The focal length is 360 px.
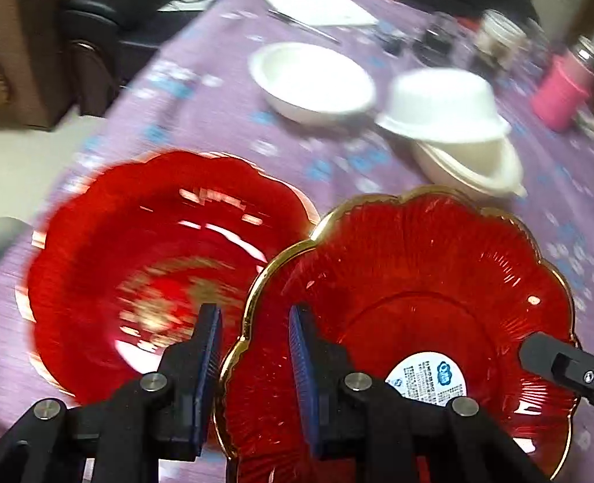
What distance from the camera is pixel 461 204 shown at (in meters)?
0.147

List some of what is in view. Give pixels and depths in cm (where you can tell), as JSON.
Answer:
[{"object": "white oval sticker", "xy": [433, 377], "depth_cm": 14.0}, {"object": "purple flowered tablecloth", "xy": [591, 247]}]

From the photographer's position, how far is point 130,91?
331 millimetres

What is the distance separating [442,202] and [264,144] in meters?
0.219

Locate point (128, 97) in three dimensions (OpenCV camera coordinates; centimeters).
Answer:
(-17.6, -15.2, 32.5)

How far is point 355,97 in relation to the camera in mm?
344

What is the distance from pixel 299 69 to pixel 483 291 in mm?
331

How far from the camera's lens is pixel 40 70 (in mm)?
961

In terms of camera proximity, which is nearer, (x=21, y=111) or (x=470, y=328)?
(x=470, y=328)

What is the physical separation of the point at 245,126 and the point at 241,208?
121 mm

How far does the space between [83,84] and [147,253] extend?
1316 mm

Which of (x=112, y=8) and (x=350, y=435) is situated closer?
(x=350, y=435)

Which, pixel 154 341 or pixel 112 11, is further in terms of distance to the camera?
pixel 112 11

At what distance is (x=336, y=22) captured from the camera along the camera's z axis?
0.509m

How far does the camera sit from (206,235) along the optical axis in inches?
10.27

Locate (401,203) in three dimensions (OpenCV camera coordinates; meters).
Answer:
(0.045, -0.016, 0.147)

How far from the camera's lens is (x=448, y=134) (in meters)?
0.306

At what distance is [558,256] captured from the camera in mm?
343
